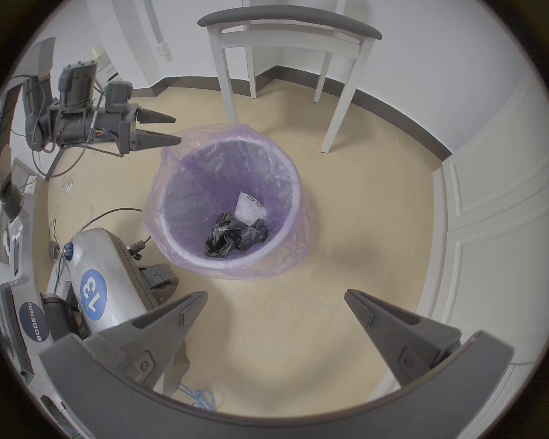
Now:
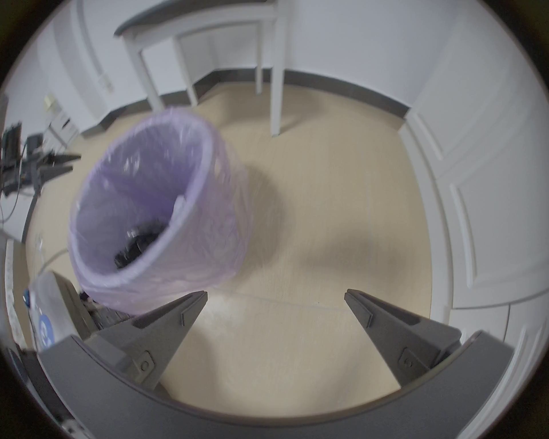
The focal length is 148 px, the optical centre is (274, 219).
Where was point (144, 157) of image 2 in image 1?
[226, 160]
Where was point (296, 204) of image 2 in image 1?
[328, 220]
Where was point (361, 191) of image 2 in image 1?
[382, 222]
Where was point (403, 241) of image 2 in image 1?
[403, 273]
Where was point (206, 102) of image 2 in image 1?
[264, 97]
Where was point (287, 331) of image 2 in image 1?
[295, 315]
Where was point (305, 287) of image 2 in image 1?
[317, 285]
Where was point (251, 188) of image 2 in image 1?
hidden
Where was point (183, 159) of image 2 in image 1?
[260, 173]
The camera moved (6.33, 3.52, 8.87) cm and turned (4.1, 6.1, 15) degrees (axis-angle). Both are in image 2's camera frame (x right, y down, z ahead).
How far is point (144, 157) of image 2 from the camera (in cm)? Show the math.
Same point in image 1: (226, 160)
Lens distortion: too large to triangulate
Depth by eye ≈ 18.2 cm
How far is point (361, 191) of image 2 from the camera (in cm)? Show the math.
Same point in image 1: (382, 222)
Lens distortion: too large to triangulate
Depth by eye ≈ 40.0 cm
